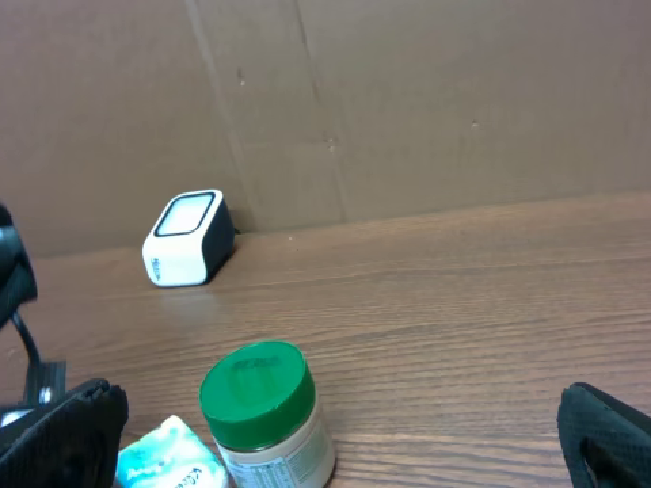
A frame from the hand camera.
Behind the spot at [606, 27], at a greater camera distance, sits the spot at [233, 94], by 14.7 centimetres.
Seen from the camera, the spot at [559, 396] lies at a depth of 29.7 centimetres.
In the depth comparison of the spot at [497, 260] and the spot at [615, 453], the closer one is the spot at [615, 453].
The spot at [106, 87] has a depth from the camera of 65.8 centimetres.
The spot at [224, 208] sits 62.4 centimetres from the camera.
